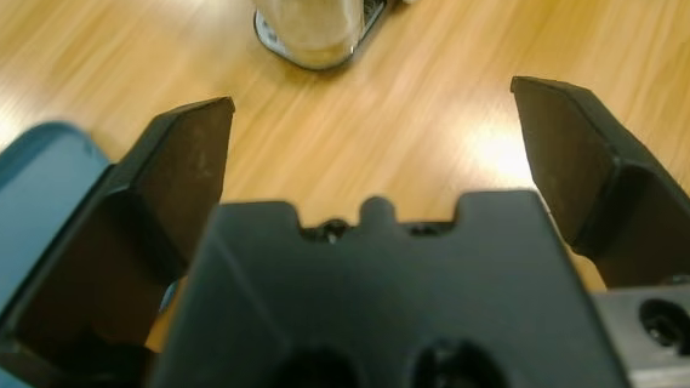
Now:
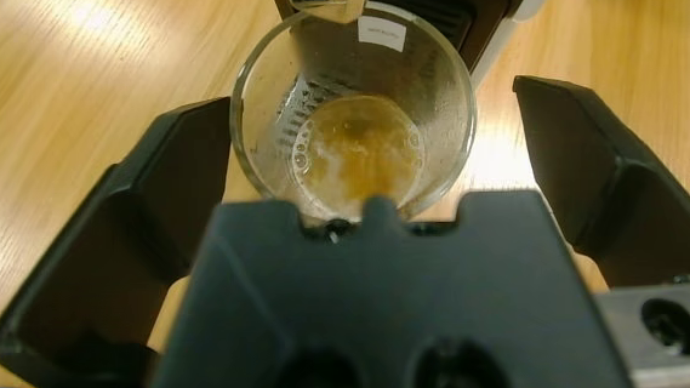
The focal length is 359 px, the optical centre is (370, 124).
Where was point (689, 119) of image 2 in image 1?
[590, 46]
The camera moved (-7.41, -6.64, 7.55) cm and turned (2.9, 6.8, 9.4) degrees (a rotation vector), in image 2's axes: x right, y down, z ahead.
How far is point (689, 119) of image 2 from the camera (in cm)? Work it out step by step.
In image 1: (590, 46)
Lens distortion: small
With the camera's turn undone = (590, 46) rotated by (-2.9, -6.8, -9.4) degrees = (520, 40)
Disparity in x = 520 − 689 = -169 px
Pixels from centre = 520 − 370 = 150 px
Depth = (focal length × move right − pixels from centre × move ahead) ÷ disparity = (359 × (-7.41) − 150 × 7.55) ÷ (-169) = (-2660.19 − 1132.5) ÷ (-169) = -3792.69 ÷ (-169) = 22.4 cm
